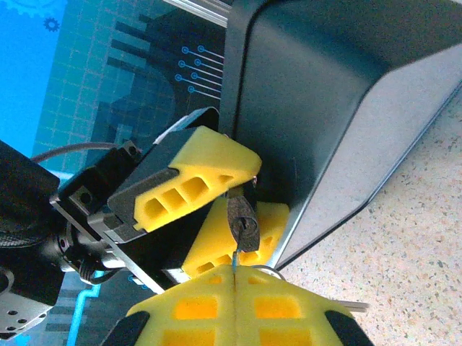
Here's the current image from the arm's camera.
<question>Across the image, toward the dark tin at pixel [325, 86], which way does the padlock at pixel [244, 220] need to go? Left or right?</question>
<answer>Right</answer>
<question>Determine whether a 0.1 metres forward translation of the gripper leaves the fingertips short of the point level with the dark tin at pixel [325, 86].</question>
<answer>No</answer>
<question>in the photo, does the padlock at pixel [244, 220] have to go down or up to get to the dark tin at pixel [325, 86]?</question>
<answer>Up</answer>
